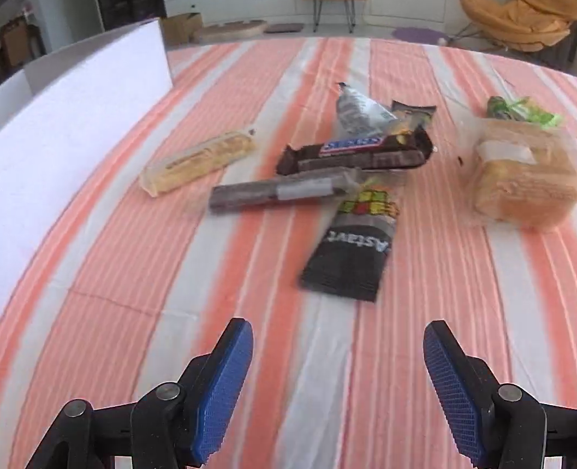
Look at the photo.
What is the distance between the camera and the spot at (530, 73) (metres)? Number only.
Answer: 0.381
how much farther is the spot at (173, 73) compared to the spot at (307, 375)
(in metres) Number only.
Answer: 0.293
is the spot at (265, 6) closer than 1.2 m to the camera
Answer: no
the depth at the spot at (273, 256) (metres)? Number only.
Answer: 0.198
